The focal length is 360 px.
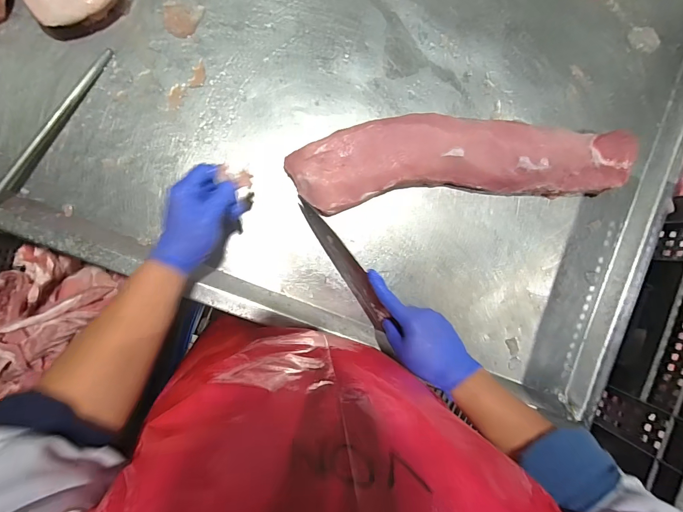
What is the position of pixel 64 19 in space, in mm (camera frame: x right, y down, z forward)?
(-375, -321, 461)

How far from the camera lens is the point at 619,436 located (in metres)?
0.580

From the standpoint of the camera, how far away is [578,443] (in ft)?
1.237

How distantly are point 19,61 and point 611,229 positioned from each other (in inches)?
37.95

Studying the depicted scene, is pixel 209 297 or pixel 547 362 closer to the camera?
pixel 209 297

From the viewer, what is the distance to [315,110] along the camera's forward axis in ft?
1.802

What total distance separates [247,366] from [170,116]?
394 millimetres

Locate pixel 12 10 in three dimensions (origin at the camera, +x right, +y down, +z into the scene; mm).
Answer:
(-466, -347, 478)

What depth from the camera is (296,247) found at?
57.1 centimetres

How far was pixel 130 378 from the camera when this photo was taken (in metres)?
0.364

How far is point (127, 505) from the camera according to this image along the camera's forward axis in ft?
0.671

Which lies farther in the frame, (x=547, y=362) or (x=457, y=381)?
(x=547, y=362)

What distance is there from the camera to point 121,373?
35.4cm

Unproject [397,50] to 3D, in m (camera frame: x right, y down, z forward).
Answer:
(0.089, -0.333, 0.567)

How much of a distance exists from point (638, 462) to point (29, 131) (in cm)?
100.7

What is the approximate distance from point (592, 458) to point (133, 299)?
0.493 meters

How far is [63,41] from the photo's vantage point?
0.489 metres

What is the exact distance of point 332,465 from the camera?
22.9 centimetres

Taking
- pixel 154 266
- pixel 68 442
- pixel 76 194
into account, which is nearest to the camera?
pixel 68 442

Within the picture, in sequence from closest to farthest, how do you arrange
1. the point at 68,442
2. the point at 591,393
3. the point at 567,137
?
the point at 68,442 < the point at 567,137 < the point at 591,393

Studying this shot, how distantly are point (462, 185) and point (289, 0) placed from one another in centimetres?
39.4

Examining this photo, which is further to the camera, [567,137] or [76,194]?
[567,137]

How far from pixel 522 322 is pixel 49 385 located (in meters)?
0.645
